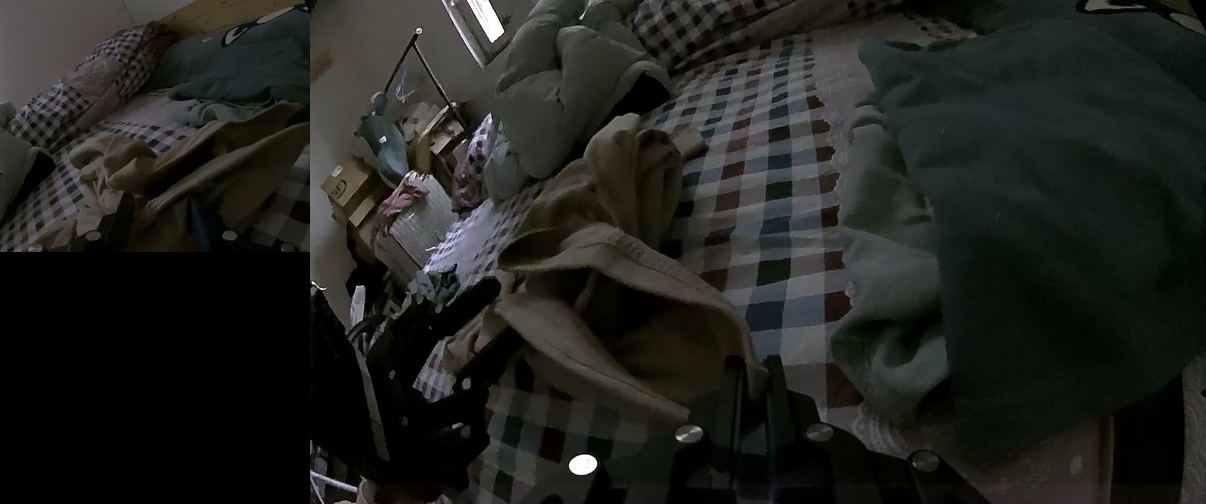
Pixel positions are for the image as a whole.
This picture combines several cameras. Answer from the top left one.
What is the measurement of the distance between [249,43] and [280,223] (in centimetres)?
52.2

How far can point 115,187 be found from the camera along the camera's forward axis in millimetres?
146

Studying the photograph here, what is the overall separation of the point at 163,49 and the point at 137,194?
0.993m

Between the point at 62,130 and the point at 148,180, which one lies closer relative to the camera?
the point at 148,180

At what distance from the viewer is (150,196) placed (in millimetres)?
143

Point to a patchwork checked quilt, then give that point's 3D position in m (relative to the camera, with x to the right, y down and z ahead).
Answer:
(86, 93), at (-0.290, -0.142, 0.792)

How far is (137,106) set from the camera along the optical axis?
819 mm

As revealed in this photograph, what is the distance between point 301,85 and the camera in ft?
0.764

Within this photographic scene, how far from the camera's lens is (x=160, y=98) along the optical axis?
0.796 meters

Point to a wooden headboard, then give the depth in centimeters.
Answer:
(242,4), 72.1 centimeters

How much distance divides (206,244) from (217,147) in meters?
0.103

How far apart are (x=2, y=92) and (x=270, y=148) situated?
1.358 metres

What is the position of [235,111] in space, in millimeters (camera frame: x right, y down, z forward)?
(134, -26, 308)

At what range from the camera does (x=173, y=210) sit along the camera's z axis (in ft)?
0.369

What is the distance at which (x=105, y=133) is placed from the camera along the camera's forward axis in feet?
2.088

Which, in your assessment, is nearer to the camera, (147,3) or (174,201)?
(174,201)

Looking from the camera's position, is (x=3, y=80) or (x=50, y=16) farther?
(x=50, y=16)

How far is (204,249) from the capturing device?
7.0 centimetres

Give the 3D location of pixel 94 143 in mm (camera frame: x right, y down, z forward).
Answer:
(-78, 22, 246)
